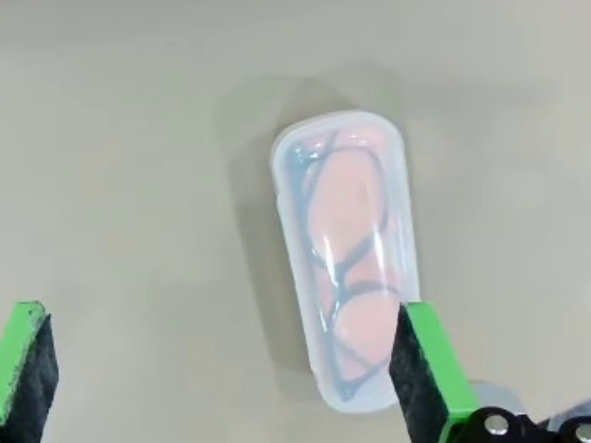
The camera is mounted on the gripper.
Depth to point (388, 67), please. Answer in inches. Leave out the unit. 11.0
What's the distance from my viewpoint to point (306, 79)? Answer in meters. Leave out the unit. 0.273
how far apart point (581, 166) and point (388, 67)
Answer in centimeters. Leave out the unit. 14.0
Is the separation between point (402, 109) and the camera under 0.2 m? no
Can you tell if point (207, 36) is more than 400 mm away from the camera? no
